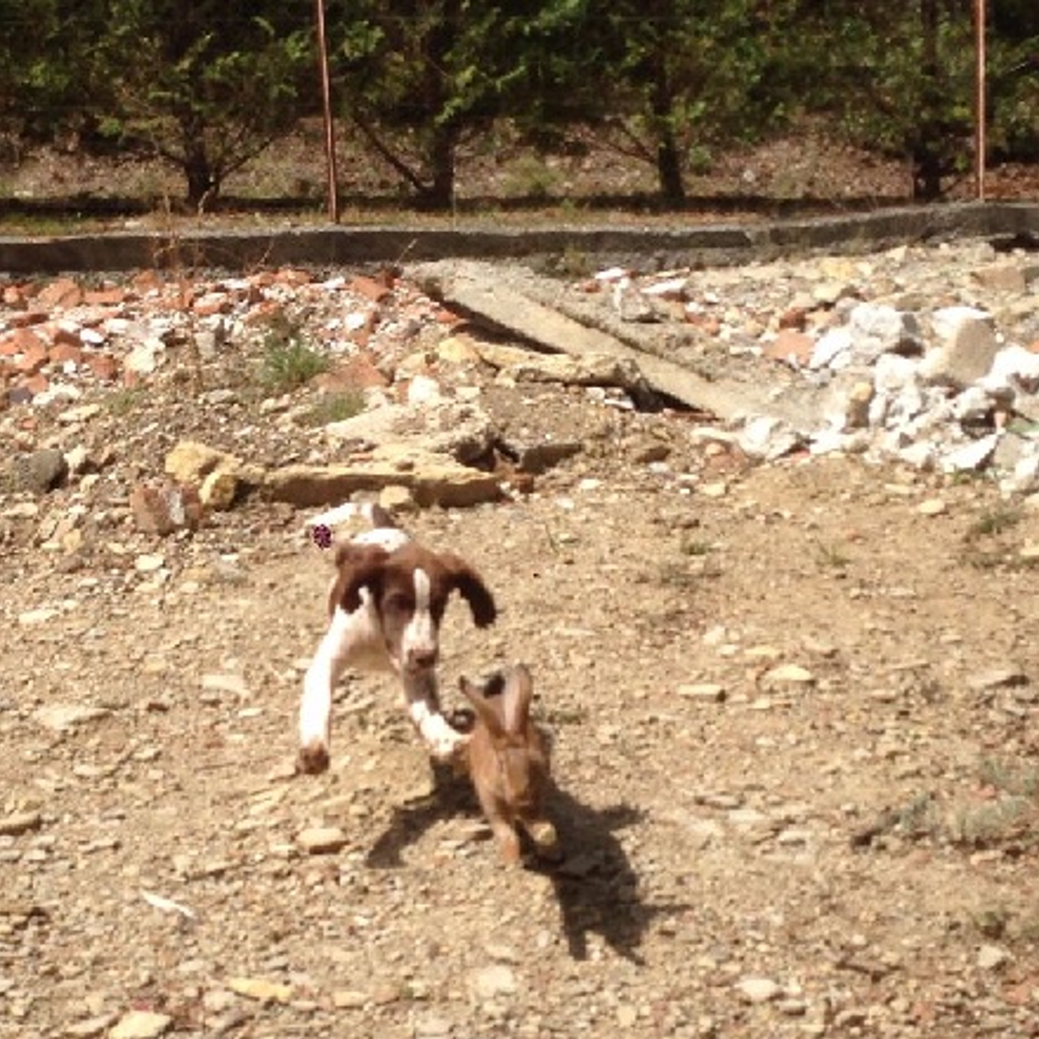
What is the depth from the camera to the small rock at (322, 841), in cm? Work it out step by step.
Opposite edges: (296, 842), (348, 839)
True size across the view ≈ 12.9 cm
Apparent size = sqrt((348 - 296)^2 + (842 - 839)^2) = 52 px
Focal length ≈ 2290 px
Distance = focal length * true size / apparent size = 2290 * 12.9 / 52 = 568.1 cm
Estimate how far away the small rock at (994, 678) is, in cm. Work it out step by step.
Opposite edges: (968, 684), (1027, 676)
True size across the view ≈ 16.5 cm
Apparent size = sqrt((1027 - 968)^2 + (684 - 676)^2) = 60 px
Distance = focal length * true size / apparent size = 2290 * 16.5 / 60 = 629.8 cm
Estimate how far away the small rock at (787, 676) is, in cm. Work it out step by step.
Opposite edges: (765, 674), (816, 677)
True size across the view ≈ 14.3 cm
Apparent size = sqrt((816 - 765)^2 + (677 - 674)^2) = 51 px
Distance = focal length * true size / apparent size = 2290 * 14.3 / 51 = 642.1 cm
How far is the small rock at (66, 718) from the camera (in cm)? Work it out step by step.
Opposite edges: (33, 715), (105, 716)
True size across the view ≈ 20.9 cm
Apparent size = sqrt((105 - 33)^2 + (716 - 715)^2) = 72 px
Distance = focal length * true size / apparent size = 2290 * 20.9 / 72 = 664.7 cm
